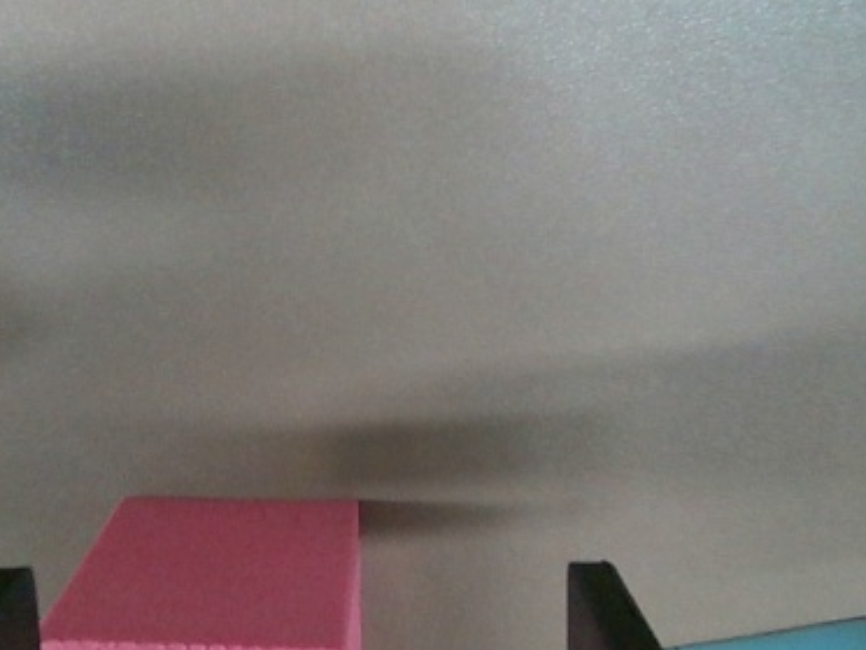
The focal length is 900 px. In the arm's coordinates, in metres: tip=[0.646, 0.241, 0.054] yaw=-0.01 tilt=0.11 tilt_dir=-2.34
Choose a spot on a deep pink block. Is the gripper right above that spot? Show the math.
Deep pink block: at (201, 637)
Spot straight below the gripper: (335, 449)
Offset right in the image ≈ -0.021 m
Offset up in the image ≈ -0.014 m
Image right, in the arm's axes = (cos(yaw), sin(yaw)) = (cos(-0.01), sin(-0.01)) = (1.000, -0.010)
Image up, in the arm's axes = (-sin(yaw), cos(yaw)) = (0.010, 1.000)
Move = offset right × image right + offset up × image up = -0.021 × (1.000, -0.010) + (-0.014) × (0.010, 1.000) = (-0.021, -0.014) m
Target = tip + move = (0.646, 0.241) + (-0.021, -0.014) = (0.625, 0.227) m
Distance to move = √((-0.021)² + (-0.014)²) = 0.025 m
Lined up (within 0.02 m)? 0.025 ≥ 0.02, so no
